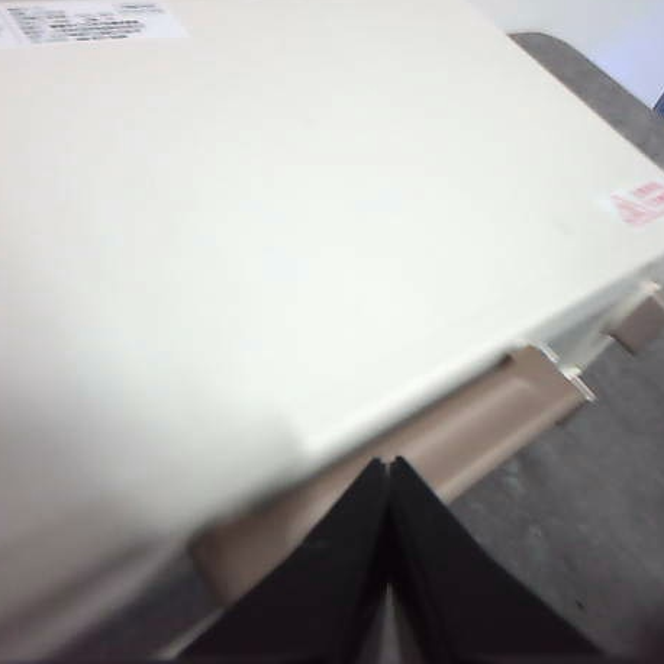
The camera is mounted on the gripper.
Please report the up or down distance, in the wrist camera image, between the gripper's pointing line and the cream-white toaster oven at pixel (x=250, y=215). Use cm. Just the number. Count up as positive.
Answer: 2.8
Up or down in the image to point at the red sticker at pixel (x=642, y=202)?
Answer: up
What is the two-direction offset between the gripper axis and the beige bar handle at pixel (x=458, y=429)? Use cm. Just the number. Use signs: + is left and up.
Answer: -2.0, -3.2
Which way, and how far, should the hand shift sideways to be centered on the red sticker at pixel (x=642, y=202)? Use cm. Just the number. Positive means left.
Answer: -11.2
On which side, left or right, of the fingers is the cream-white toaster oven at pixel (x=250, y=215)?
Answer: left
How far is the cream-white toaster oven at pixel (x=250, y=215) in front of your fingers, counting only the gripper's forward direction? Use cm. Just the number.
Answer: 10.3
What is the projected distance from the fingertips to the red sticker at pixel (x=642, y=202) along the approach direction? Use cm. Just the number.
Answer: 18.9
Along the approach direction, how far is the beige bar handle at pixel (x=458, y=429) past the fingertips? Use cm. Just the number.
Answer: 7.1
